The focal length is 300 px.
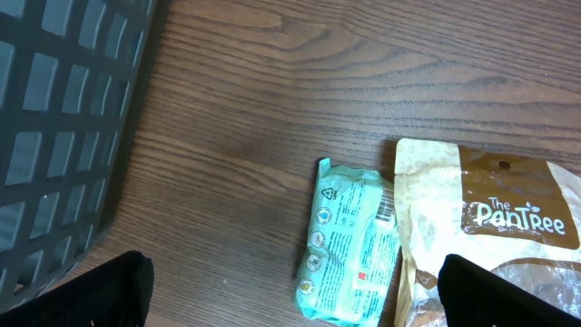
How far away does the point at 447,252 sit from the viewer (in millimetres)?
203

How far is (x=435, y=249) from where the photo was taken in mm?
206

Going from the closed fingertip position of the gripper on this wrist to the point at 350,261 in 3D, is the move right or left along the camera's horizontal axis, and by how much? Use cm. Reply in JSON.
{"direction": "right", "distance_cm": 4.6}

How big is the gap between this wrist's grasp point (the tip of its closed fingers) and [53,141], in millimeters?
142

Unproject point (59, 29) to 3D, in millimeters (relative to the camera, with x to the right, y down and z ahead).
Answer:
(-105, -61, 132)

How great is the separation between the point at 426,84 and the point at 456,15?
5.8 centimetres

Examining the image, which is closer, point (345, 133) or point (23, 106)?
point (23, 106)

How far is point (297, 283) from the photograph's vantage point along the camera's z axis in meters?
0.230

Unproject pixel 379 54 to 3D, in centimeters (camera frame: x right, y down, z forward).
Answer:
(7.1, -8.9, 23.8)

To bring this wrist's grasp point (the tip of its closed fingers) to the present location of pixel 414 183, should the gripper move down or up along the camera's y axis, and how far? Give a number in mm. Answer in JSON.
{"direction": "up", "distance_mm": 20}

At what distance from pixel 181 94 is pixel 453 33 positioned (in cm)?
22.8

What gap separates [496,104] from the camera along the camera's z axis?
0.771 ft

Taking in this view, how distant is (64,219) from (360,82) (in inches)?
9.13

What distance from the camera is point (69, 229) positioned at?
0.637 feet

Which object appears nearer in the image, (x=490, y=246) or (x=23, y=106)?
(x=23, y=106)

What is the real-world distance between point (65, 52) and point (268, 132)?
0.143m

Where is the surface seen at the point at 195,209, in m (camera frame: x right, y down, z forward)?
(-0.084, 0.040, 0.259)

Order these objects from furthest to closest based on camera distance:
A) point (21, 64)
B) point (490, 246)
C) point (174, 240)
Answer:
point (174, 240) → point (490, 246) → point (21, 64)

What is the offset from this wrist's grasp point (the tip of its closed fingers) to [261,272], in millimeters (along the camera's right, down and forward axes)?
(-25, 62, 165)

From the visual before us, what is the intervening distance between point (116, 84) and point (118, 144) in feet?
0.168

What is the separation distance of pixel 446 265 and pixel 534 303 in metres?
0.029

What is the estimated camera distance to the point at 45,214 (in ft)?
0.539

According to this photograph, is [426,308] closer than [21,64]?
No

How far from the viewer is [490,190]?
0.196m

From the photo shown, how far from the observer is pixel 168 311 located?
0.270m

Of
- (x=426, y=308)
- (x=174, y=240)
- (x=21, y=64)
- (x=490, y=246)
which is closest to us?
(x=21, y=64)

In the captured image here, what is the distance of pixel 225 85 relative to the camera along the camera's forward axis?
0.248 metres
